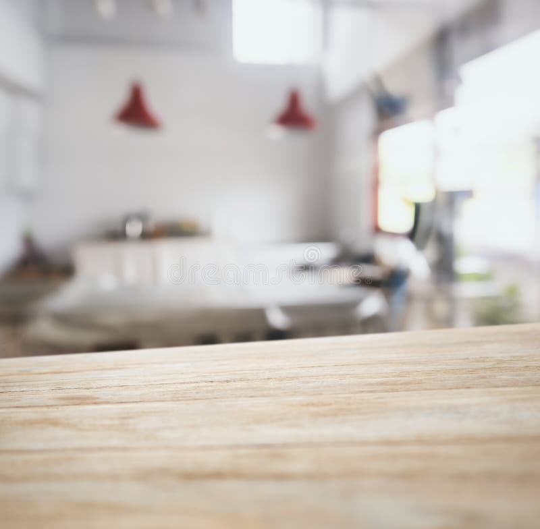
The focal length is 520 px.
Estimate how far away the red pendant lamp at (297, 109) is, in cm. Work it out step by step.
Endpoints: (294, 88), (294, 129)
Physical size ≈ 30.7 cm
Apparent size = 129 - 88 = 41 px
Depth = focal length · physical size / apparent size = 520 · 30.7 / 41 = 389.4 cm
